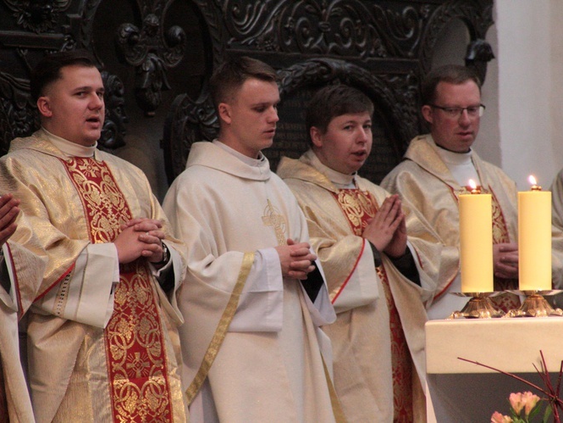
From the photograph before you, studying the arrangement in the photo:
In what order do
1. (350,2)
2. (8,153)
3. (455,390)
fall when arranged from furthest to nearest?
(350,2) > (8,153) > (455,390)

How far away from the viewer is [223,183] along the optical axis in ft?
34.2

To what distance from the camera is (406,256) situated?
11.4 metres

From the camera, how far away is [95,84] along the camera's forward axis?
9676 millimetres

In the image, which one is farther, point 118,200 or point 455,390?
point 118,200

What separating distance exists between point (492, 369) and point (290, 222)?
5815 millimetres

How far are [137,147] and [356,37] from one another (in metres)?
2.52

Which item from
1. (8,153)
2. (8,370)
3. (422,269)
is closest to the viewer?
(8,370)

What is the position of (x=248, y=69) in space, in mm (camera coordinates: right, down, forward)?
(-165, -711, 10663)

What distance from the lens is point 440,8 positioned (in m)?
15.2

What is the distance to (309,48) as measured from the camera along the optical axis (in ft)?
44.9

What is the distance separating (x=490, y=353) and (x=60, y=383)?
3963mm

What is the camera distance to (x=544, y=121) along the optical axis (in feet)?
54.0

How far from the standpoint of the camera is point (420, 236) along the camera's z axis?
1193 centimetres

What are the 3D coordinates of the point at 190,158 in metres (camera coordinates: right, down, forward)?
(-0.46, -0.27, 10.82)

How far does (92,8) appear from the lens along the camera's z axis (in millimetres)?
11441

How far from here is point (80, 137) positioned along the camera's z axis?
9527 mm

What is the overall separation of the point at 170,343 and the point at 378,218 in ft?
6.95

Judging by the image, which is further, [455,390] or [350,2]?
[350,2]

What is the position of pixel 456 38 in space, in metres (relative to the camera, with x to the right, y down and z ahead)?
(1.30, -1.28, 15.86)

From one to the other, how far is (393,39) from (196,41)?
232cm

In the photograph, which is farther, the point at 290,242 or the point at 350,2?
the point at 350,2

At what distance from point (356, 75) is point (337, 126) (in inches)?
95.0
